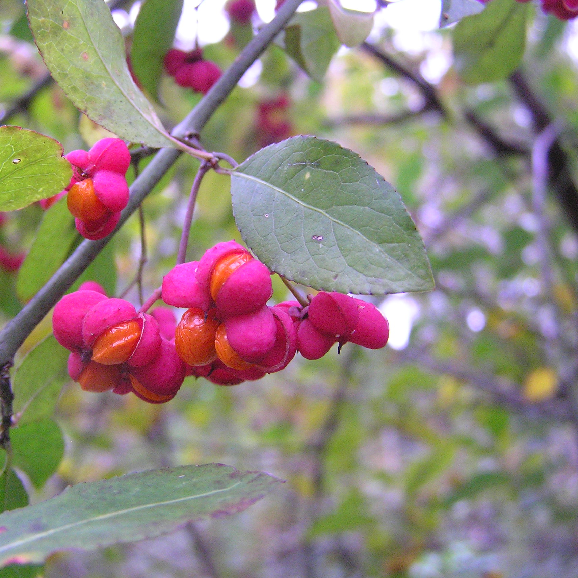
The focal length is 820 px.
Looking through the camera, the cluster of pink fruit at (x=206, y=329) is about five inches away.
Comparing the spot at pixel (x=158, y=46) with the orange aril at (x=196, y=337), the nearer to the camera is the orange aril at (x=196, y=337).
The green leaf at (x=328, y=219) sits four inches from the camera.
